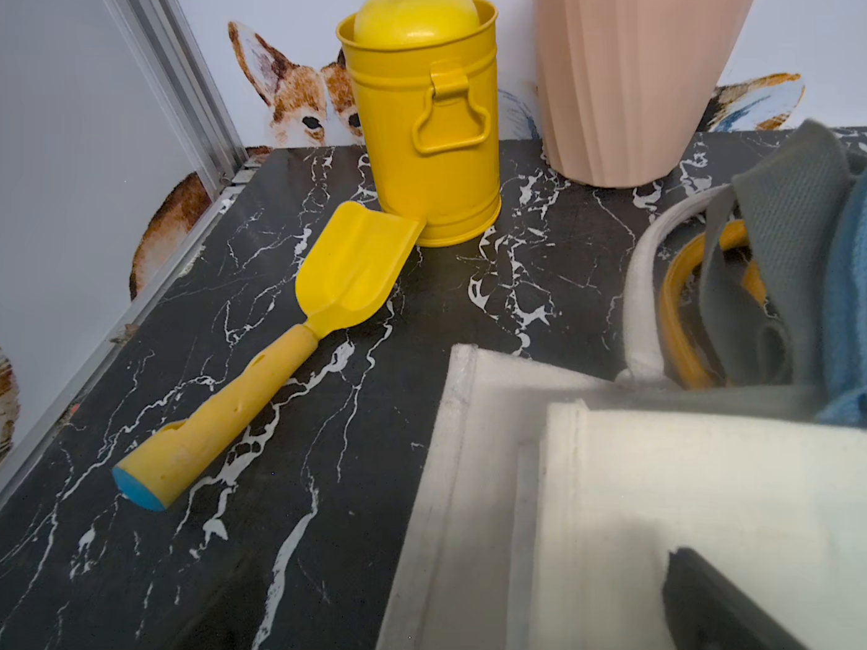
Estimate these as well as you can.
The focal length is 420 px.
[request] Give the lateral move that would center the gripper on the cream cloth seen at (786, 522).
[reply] Right by 8 cm
